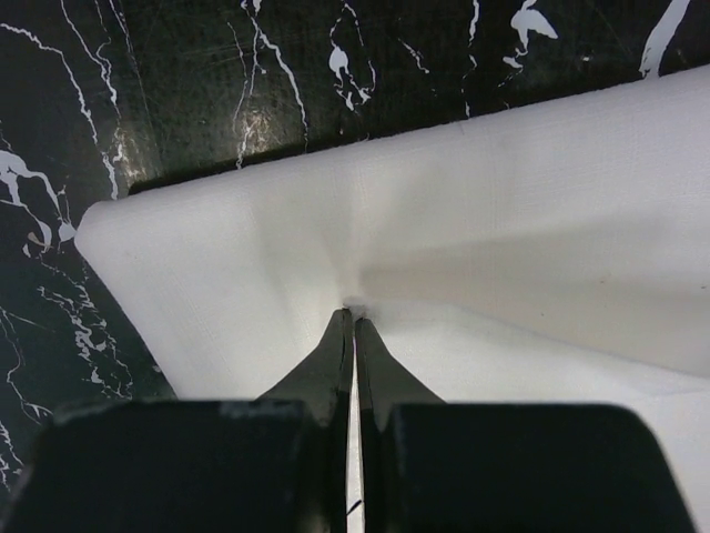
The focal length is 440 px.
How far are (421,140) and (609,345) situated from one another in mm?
104

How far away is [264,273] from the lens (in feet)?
0.52

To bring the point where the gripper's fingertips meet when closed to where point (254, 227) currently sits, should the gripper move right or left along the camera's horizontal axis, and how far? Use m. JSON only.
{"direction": "left", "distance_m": 0.035}

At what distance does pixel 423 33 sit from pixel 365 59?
1.9 centimetres

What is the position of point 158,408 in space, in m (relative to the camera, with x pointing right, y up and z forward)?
(-0.016, -0.011, 0.034)

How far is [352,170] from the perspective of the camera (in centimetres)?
14.1

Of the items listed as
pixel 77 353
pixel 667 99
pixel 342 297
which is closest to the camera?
pixel 667 99

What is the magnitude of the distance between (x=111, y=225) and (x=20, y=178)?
5.2 cm

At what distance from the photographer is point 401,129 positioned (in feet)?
0.47

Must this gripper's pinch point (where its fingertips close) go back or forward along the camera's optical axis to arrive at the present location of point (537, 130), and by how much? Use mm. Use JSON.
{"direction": "back", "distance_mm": 19}

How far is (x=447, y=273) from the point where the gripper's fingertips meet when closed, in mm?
38

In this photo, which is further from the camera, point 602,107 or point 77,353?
point 77,353

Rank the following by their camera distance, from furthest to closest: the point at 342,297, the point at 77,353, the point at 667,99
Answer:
the point at 77,353 → the point at 342,297 → the point at 667,99

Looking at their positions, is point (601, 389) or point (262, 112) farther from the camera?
point (601, 389)

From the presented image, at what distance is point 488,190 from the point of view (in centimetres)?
13.9

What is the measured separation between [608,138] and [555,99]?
0.064ft

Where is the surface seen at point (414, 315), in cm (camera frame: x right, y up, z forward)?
(2.1, -1.7, 16.3)

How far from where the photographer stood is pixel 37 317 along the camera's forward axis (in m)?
0.20

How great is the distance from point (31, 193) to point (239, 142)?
0.09m

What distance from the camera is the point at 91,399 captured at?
226 mm

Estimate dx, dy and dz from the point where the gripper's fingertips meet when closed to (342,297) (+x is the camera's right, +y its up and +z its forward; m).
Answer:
(-0.005, 0.010, 0.012)

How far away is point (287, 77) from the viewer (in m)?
0.14

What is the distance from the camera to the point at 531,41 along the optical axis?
0.13m

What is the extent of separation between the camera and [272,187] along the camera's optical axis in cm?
14.5

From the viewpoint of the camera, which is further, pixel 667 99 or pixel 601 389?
pixel 601 389

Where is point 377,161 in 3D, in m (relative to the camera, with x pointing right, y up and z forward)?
(0.006, 0.035, 0.139)

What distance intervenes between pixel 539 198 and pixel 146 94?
13.5cm
